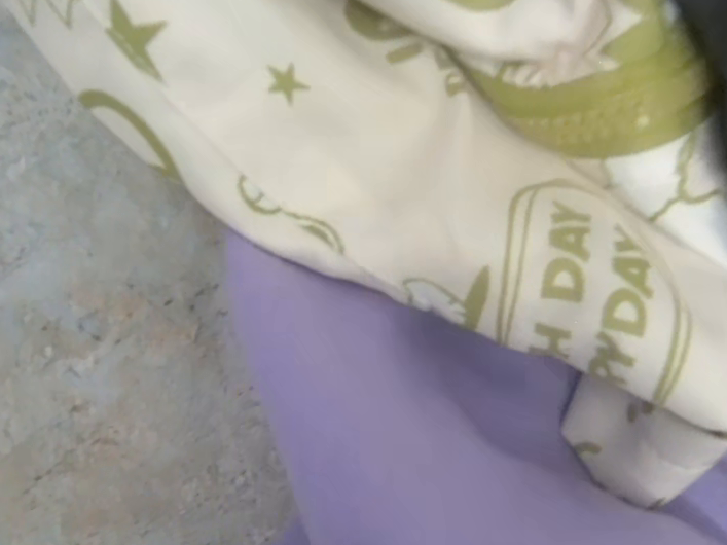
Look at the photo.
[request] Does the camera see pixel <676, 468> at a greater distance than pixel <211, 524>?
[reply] no
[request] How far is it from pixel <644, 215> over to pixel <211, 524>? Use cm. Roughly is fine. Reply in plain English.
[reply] I get 11 centimetres.
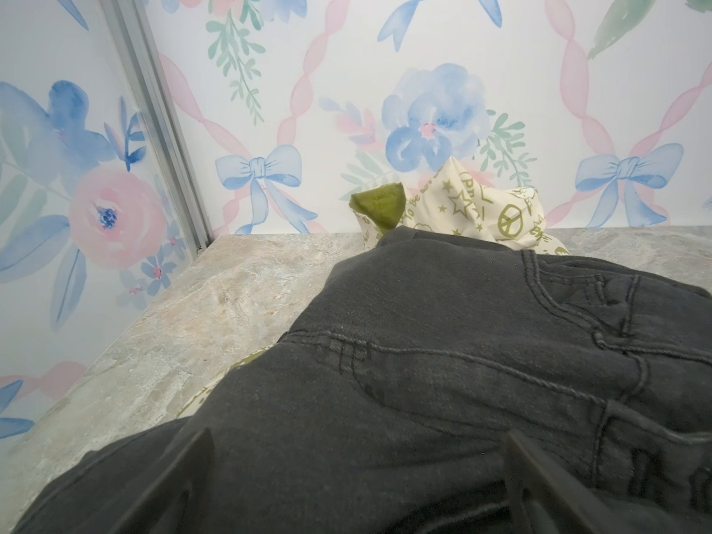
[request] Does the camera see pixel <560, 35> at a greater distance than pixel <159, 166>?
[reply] no
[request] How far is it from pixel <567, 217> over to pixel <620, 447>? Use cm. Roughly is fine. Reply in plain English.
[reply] I get 46 centimetres.
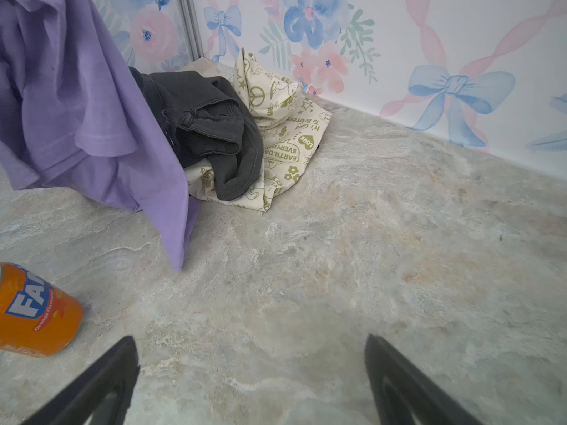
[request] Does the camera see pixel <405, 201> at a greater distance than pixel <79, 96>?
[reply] yes
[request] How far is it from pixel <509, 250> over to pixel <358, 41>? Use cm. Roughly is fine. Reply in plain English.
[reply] I get 41 centimetres.
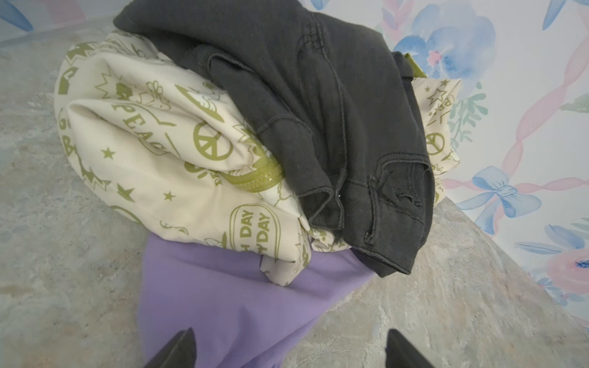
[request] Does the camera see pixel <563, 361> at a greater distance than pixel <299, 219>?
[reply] yes
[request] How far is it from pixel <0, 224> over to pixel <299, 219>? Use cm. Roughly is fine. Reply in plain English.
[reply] I get 20 centimetres.
